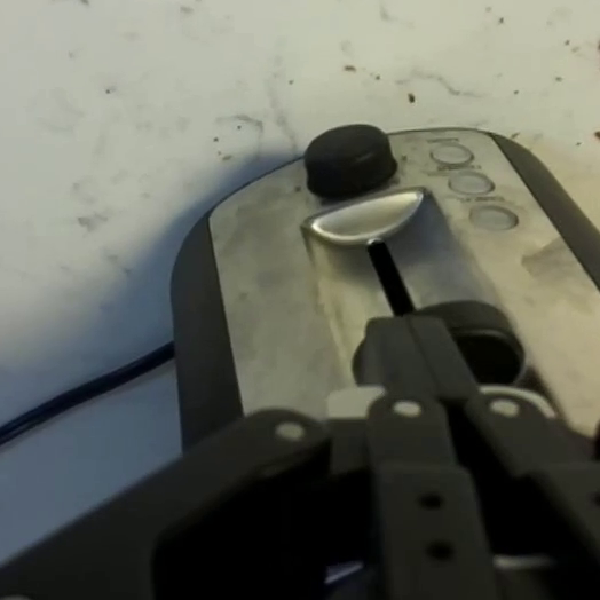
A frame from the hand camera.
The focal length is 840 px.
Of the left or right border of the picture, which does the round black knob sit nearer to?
Right
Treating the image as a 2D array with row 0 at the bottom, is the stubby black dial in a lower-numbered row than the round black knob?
No
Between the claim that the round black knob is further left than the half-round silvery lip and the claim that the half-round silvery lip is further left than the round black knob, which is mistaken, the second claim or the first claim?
The first claim
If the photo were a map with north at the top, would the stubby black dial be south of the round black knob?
No
